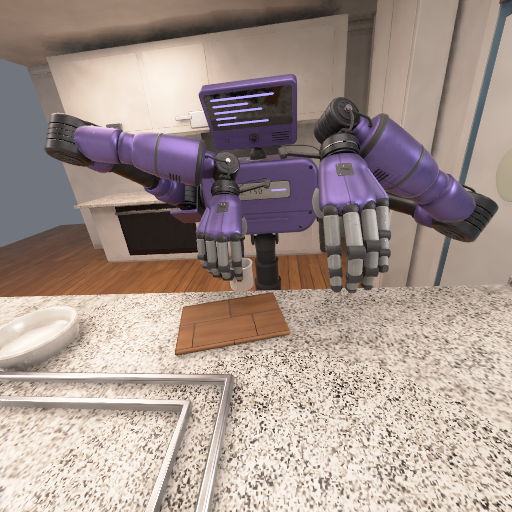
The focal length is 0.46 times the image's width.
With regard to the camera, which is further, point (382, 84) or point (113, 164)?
point (382, 84)

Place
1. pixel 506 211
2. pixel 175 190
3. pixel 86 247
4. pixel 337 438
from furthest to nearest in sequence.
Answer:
1. pixel 86 247
2. pixel 506 211
3. pixel 175 190
4. pixel 337 438

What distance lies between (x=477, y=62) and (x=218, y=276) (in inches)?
76.61

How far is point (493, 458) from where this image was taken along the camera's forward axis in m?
0.401

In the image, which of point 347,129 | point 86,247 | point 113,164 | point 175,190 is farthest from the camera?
point 86,247

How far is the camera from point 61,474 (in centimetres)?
43.1

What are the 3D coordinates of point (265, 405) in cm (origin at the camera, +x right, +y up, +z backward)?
(2.0, -31.1, -51.5)

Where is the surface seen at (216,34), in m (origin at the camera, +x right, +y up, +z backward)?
(-0.415, 2.325, -2.600)

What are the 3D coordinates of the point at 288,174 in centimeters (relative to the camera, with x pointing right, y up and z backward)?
(13.3, 33.5, -101.7)

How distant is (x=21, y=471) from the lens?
1.446 feet

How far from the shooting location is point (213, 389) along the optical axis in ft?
1.837

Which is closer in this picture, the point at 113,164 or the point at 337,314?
the point at 337,314

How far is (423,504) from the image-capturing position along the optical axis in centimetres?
35.9

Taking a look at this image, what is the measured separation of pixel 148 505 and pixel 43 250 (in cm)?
565.4

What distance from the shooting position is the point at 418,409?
1.582 ft

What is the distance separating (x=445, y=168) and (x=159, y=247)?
3311 mm

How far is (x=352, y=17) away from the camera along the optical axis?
9.318 feet

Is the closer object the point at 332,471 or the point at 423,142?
the point at 332,471

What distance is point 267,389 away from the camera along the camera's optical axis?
0.549 m

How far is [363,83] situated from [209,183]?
3222mm

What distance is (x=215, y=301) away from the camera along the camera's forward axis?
0.860 m

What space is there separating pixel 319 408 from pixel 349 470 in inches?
4.26

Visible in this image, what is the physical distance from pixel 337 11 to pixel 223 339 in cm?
362.8
